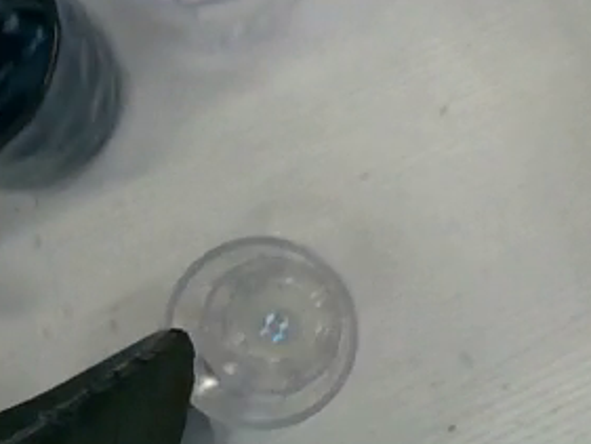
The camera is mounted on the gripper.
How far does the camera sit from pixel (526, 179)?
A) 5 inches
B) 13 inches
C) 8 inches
B
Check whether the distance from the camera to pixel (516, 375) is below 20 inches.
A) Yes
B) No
A
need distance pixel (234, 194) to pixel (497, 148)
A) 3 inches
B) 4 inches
B
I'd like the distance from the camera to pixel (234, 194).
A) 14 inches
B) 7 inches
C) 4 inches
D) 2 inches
A
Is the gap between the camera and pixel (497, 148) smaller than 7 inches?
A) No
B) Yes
A
